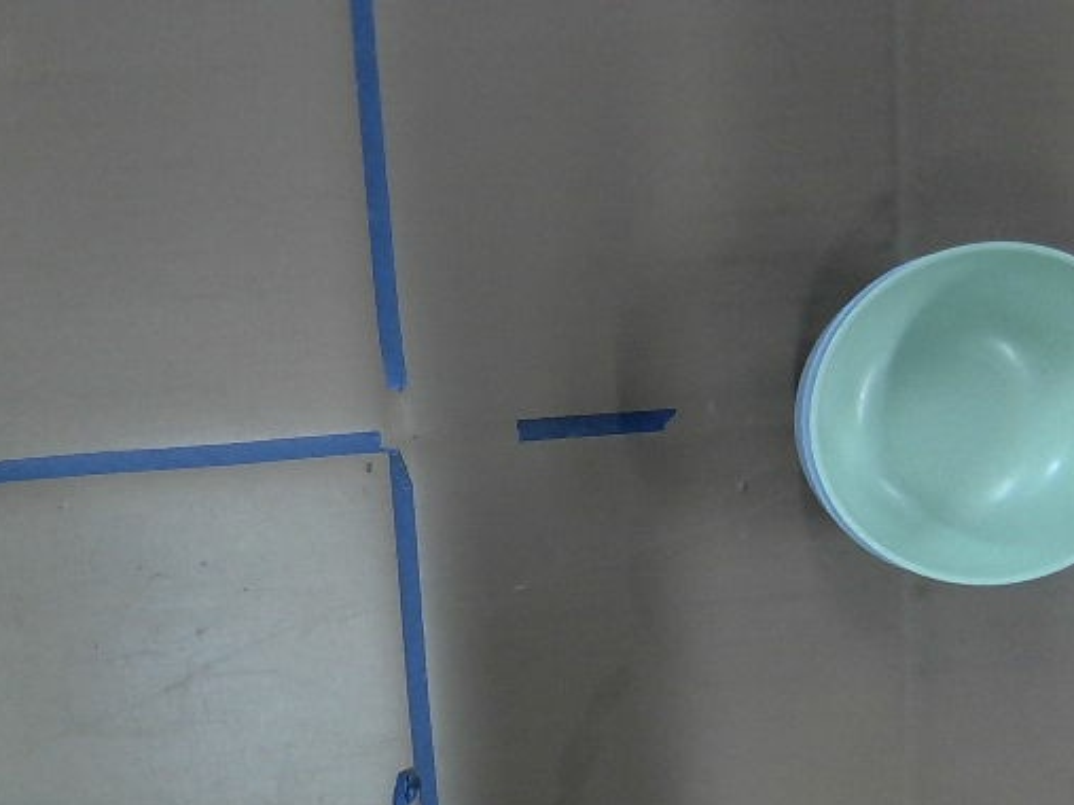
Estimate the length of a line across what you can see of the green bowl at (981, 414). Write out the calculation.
Actual span ≈ 13.7 cm
Edges: (968, 244), (968, 583)
Span in the image = 583 - 244 = 339 px
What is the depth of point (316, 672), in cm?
47.1
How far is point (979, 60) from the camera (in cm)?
44.1
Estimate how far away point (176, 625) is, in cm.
46.6
